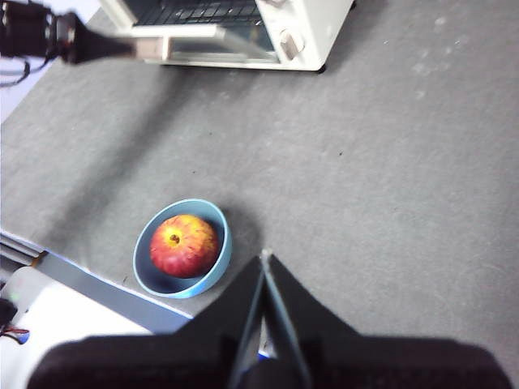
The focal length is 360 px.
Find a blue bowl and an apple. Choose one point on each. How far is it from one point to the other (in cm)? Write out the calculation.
Blue bowl: at (157, 283), depth ≈ 42.4 cm
Apple: at (184, 242), depth ≈ 40.8 cm
Offset across the image ≈ 6.0 cm
Depth offset = 42.4 - 40.8 = 1.6 cm
Distance = sqrt(offset across the image^2 + depth offset^2) = sqrt(6.0^2 + 1.6^2) = 6.2 cm
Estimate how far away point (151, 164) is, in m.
0.59
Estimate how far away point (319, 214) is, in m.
0.44
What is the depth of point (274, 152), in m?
0.52
